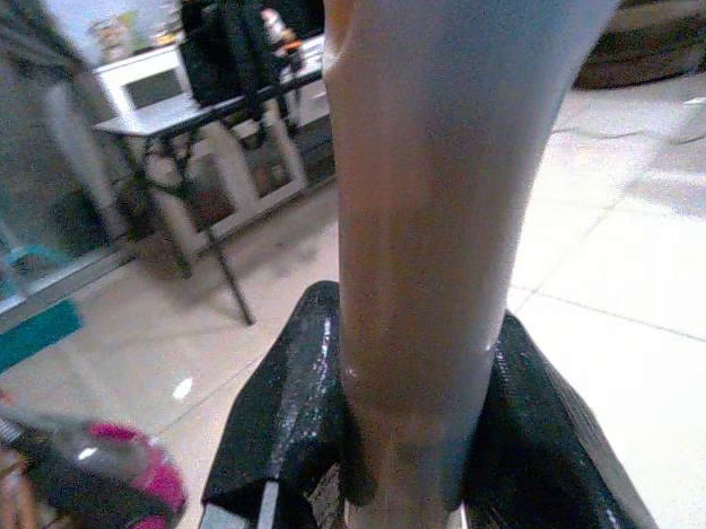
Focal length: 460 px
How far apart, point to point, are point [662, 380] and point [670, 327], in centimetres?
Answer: 15.2 centimetres
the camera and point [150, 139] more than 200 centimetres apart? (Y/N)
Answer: N
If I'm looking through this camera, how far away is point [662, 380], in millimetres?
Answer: 905 millimetres
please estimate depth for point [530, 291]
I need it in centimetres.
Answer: 121.4 centimetres
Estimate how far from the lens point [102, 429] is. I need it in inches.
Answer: 35.2 inches
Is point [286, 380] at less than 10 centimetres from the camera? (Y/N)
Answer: Y
